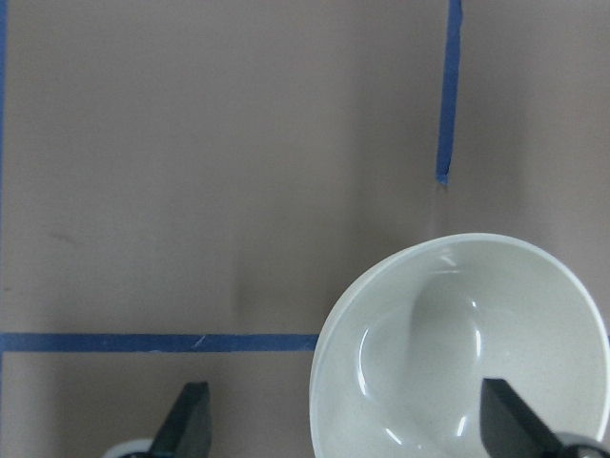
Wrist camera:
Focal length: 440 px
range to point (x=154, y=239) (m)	0.243
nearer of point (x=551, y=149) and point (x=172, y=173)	point (x=172, y=173)
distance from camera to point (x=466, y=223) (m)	0.279
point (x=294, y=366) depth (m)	0.263
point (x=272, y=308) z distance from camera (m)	0.258
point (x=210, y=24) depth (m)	0.243
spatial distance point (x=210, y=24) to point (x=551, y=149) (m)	0.226
